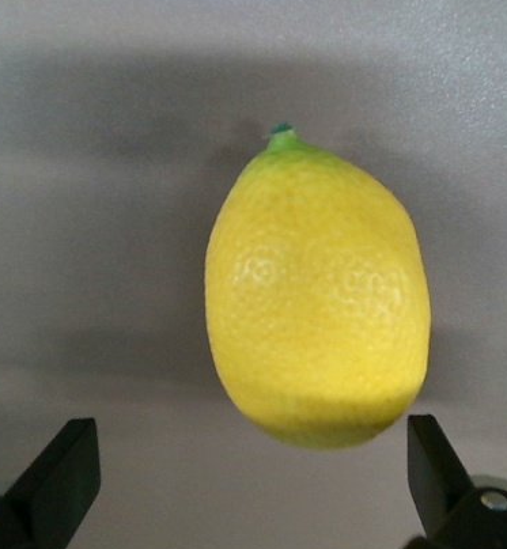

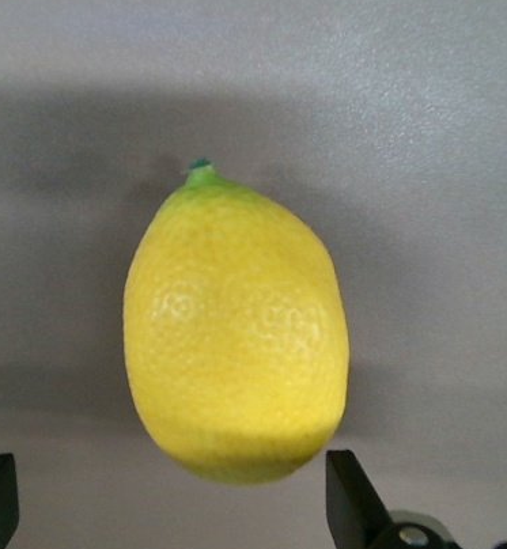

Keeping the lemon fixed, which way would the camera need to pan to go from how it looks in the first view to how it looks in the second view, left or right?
Right.
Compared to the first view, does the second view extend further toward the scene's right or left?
Right.
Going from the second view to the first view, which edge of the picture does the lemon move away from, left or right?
Left.
